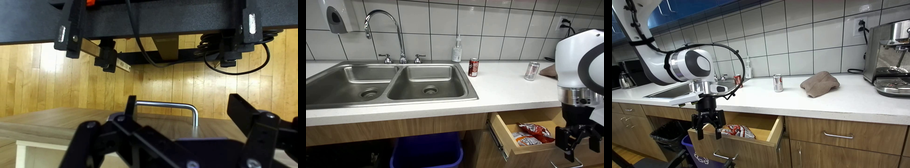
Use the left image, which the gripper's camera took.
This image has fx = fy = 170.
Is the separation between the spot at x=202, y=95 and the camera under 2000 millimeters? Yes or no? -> Yes
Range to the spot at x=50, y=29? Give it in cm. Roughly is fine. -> 25 centimeters
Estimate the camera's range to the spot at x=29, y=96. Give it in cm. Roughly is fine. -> 111 centimeters
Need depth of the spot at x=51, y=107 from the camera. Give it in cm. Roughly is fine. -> 107 centimeters
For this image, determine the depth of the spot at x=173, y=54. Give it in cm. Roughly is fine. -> 77 centimeters
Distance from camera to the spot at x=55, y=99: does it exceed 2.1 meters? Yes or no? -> No
